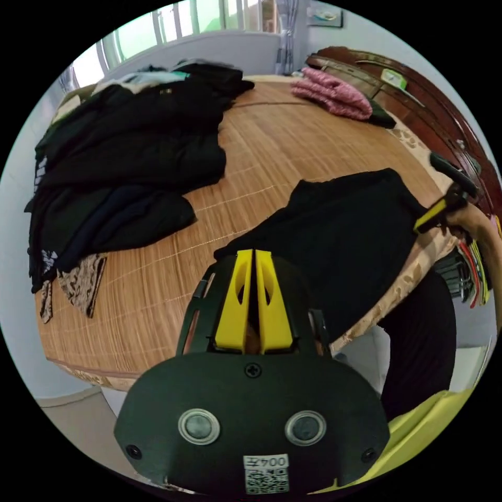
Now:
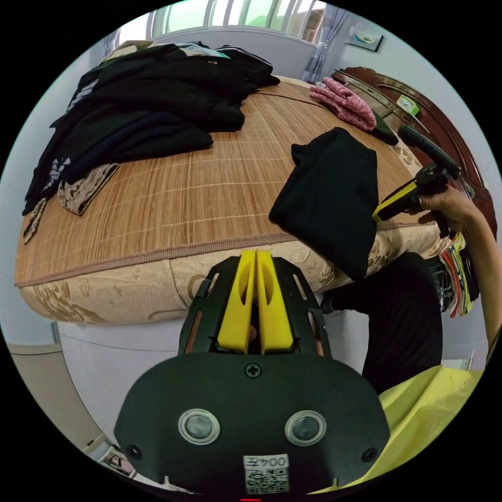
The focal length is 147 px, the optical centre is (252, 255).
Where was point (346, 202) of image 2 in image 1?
[365, 261]
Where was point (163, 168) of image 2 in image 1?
[151, 264]
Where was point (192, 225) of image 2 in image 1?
hidden
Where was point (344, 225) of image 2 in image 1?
[363, 296]
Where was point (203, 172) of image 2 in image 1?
[195, 268]
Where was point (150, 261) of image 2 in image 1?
hidden
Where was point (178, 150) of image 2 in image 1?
[158, 237]
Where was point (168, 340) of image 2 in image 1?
hidden
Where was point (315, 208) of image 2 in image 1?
[331, 291]
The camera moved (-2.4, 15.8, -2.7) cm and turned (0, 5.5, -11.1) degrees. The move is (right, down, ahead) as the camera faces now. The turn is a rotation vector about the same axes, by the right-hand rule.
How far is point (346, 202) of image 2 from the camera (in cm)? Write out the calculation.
Match in image 1: (365, 261)
Lens distortion: too large to triangulate
Estimated depth ≈ 26.1 cm
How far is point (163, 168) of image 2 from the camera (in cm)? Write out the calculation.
Match in image 1: (151, 264)
Lens distortion: too large to triangulate
Estimated depth ≈ 23.9 cm
